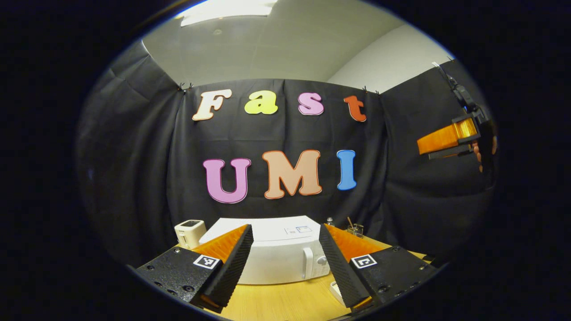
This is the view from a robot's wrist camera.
### How far are the point at (344, 86) and the microwave oven located at (279, 254) from each other? A rough figure will do. Write numbers in words.
one hundred thirty-seven centimetres

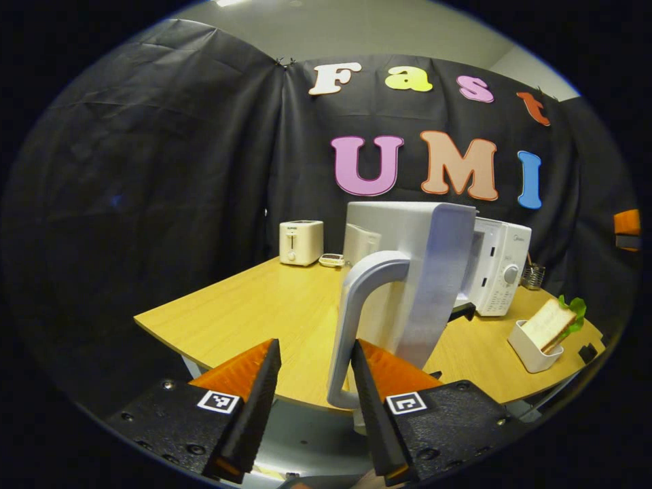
### How far are the point at (446, 216) and the small timer located at (331, 259) from each other? A rough figure will do. Write numbers in words.
seventy centimetres

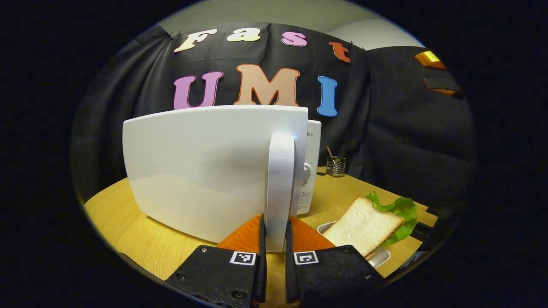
### How far are the holder located at (336, 165) and the white microwave door located at (205, 167) from each other? A rough figure will do. Write numbers in words.
sixty centimetres

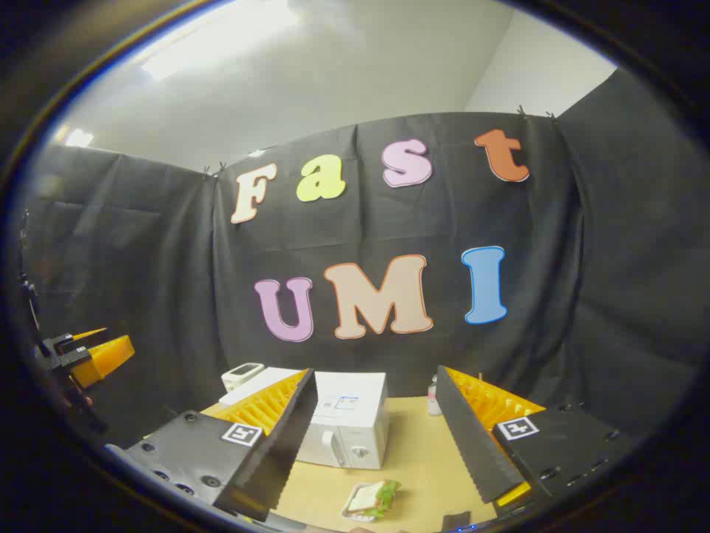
### How far are the microwave located at (346, 418) and the point at (294, 332) from each other? A rough figure will do. Write numbers in words.
fifty-six centimetres

